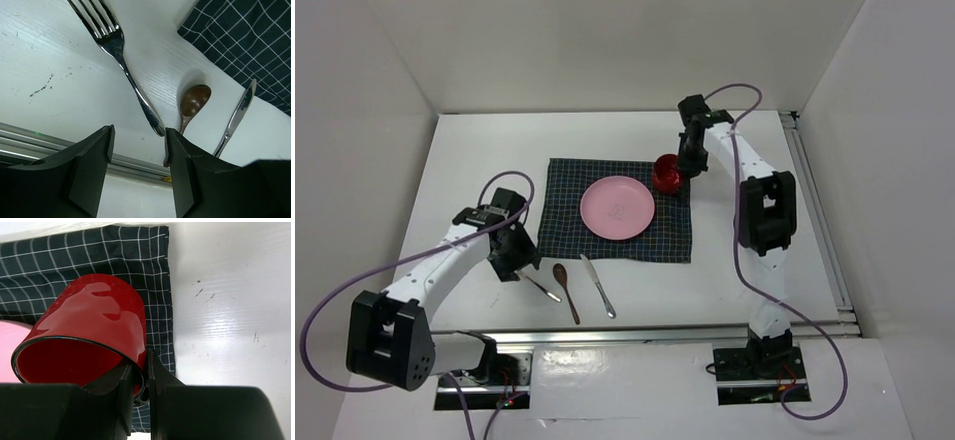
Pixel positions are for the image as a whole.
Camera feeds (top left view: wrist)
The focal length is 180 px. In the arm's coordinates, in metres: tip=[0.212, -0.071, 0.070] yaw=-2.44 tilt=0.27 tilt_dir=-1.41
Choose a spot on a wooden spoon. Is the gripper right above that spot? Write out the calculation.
Wooden spoon: pixel (194, 100)
Spot straight below the gripper: (132, 90)
Offset right in the image ~ 0.069 m
Offset up in the image ~ -0.008 m
Image right, in the arm's axes = (cos(yaw), sin(yaw)) = (cos(-2.44), sin(-2.44)) = (-0.764, -0.645)
Image up, in the arm's axes = (-sin(yaw), cos(yaw)) = (0.645, -0.764)
Move = offset right * image right + offset up * image up = 0.069 * (-0.764, -0.645) + (-0.008) * (0.645, -0.764) = (-0.058, -0.038) m
New position = tip + move = (0.212, -0.071) + (-0.058, -0.038) = (0.154, -0.109) m
Length of the move = sqrt((-0.058)**2 + (-0.038)**2) = 0.069 m
Lined up (within 0.02 m)? 0.069 >= 0.02, so no
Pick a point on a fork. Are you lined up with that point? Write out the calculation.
Fork: pixel (130, 77)
Spot straight below the gripper: (132, 90)
Offset right in the image ~ -0.002 m
Offset up in the image ~ 0.018 m
Image right, in the arm's axes = (cos(yaw), sin(yaw)) = (cos(-2.44), sin(-2.44)) = (-0.764, -0.645)
Image up, in the arm's axes = (-sin(yaw), cos(yaw)) = (0.645, -0.764)
Move = offset right * image right + offset up * image up = -0.002 * (-0.764, -0.645) + 0.018 * (0.645, -0.764) = (0.013, -0.012) m
New position = tip + move = (0.212, -0.071) + (0.013, -0.012) = (0.225, -0.083) m
Length of the move = sqrt(0.013**2 + (-0.012)**2) = 0.018 m
Lined up (within 0.02 m)? 0.018 < 0.02, so yes
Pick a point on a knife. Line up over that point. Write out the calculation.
Knife: pixel (236, 115)
Spot straight below the gripper: (132, 90)
Offset right in the image ~ 0.141 m
Offset up in the image ~ -0.048 m
Image right, in the arm's axes = (cos(yaw), sin(yaw)) = (cos(-2.44), sin(-2.44)) = (-0.764, -0.645)
Image up, in the arm's axes = (-sin(yaw), cos(yaw)) = (0.645, -0.764)
Move = offset right * image right + offset up * image up = 0.141 * (-0.764, -0.645) + (-0.048) * (0.645, -0.764) = (-0.139, -0.054) m
New position = tip + move = (0.212, -0.071) + (-0.139, -0.054) = (0.073, -0.125) m
Length of the move = sqrt((-0.139)**2 + (-0.054)**2) = 0.149 m
Lined up before the move (within 0.02 m)? 0.149 >= 0.02, so no
